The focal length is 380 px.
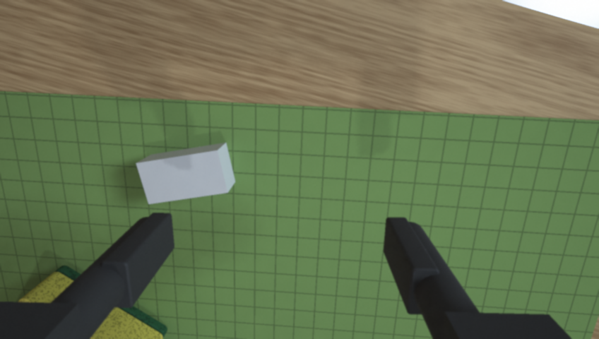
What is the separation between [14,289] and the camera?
234 mm

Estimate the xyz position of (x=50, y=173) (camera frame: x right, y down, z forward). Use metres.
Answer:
(-0.138, 0.002, 0.209)

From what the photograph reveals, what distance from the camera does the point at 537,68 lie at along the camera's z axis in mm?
178

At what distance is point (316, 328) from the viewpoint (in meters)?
0.228

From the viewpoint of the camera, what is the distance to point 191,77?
190mm

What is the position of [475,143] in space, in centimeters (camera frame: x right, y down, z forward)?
(8.8, -1.3, 18.9)

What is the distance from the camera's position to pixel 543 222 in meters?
0.199

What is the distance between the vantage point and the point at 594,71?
177mm

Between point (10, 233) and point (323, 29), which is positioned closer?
point (323, 29)

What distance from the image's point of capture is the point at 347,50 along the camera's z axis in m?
0.181

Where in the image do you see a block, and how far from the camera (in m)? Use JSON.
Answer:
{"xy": [186, 173], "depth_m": 0.186}

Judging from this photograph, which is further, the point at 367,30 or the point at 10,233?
the point at 10,233

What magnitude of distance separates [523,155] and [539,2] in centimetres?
70.6

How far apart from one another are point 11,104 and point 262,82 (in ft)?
0.439

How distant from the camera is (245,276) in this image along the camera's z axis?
8.67 inches

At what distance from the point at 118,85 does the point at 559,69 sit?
21.6cm

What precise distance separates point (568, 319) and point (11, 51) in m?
0.334
